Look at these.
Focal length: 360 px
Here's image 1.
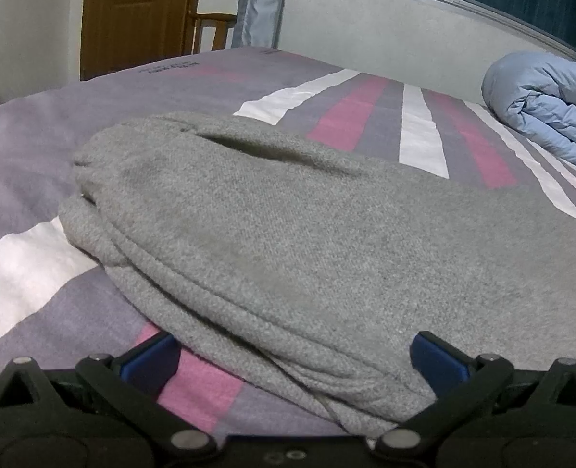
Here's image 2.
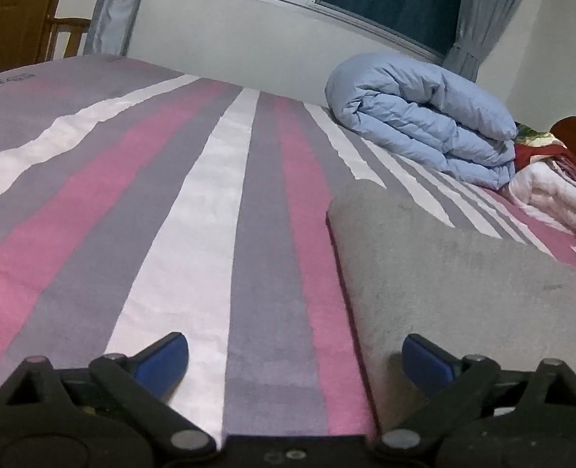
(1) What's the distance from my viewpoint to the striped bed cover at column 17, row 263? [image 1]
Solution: 14.5cm
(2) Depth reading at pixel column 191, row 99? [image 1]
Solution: 43.1cm
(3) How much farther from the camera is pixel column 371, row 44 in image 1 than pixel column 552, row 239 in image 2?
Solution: 75.9cm
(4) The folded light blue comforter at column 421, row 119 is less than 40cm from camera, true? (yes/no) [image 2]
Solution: no
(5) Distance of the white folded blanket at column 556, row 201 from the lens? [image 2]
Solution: 89.2cm
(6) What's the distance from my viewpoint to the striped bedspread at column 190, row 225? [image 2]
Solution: 25.4cm
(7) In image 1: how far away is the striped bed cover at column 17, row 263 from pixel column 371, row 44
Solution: 167.5cm
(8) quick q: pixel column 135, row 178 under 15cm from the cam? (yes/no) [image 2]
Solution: no
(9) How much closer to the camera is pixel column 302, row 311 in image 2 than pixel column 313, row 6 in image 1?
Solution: 122.9cm
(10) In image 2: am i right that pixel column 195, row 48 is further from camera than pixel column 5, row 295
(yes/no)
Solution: yes
